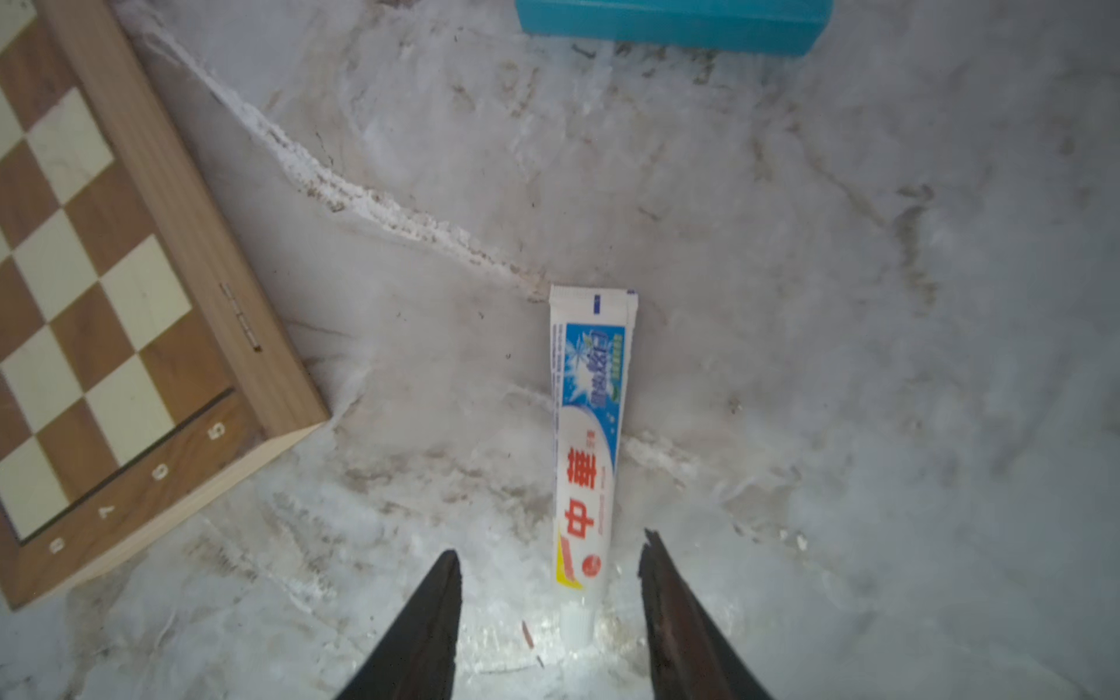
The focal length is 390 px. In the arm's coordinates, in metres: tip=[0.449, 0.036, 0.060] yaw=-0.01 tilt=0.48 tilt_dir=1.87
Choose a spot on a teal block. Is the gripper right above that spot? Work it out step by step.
Teal block: at (671, 25)
Spot straight below the gripper: (567, 524)
Gap right in the picture ≈ 0.030 m
Gap up in the picture ≈ 0.141 m
Picture right, in the arm's axes = (cos(yaw), sin(yaw)) = (cos(-0.01), sin(-0.01)) = (1.000, -0.010)
Picture up, in the arm's axes = (-sin(yaw), cos(yaw)) = (0.010, 1.000)
Move = gap right × picture right + gap up × picture up = 0.030 × (1.000, -0.010) + 0.141 × (0.010, 1.000) = (0.031, 0.141) m
Goal = tip + move = (0.449, 0.036) + (0.031, 0.141) = (0.480, 0.177) m
Distance to move = √(0.031² + 0.141²) = 0.144 m
Lined up (within 0.02 m)? 0.144 ≥ 0.02, so no
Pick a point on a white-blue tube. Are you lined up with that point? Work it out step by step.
White-blue tube: at (589, 424)
Spot straight below the gripper: (567, 524)
Gap right in the picture ≈ 0.007 m
Gap up in the picture ≈ 0.028 m
Picture right, in the arm's axes = (cos(yaw), sin(yaw)) = (cos(-0.01), sin(-0.01)) = (1.000, -0.010)
Picture up, in the arm's axes = (-sin(yaw), cos(yaw)) = (0.010, 1.000)
Move = gap right × picture right + gap up × picture up = 0.007 × (1.000, -0.010) + 0.028 × (0.010, 1.000) = (0.007, 0.028) m
Goal = tip + move = (0.449, 0.036) + (0.007, 0.028) = (0.456, 0.064) m
Distance to move = √(0.007² + 0.028²) = 0.029 m
Lined up (within 0.02 m)? 0.029 ≥ 0.02, so no
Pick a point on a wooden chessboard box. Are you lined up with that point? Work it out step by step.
Wooden chessboard box: at (110, 301)
Spot straight below the gripper: (567, 524)
Gap right in the picture ≈ -0.144 m
Gap up in the picture ≈ 0.063 m
Picture right, in the arm's axes = (cos(yaw), sin(yaw)) = (cos(-0.01), sin(-0.01)) = (1.000, -0.010)
Picture up, in the arm's axes = (-sin(yaw), cos(yaw)) = (0.010, 1.000)
Move = gap right × picture right + gap up × picture up = -0.144 × (1.000, -0.010) + 0.063 × (0.010, 1.000) = (-0.143, 0.064) m
Goal = tip + move = (0.449, 0.036) + (-0.143, 0.064) = (0.306, 0.100) m
Distance to move = √((-0.143)² + 0.064²) = 0.157 m
Lined up (within 0.02 m)? 0.157 ≥ 0.02, so no
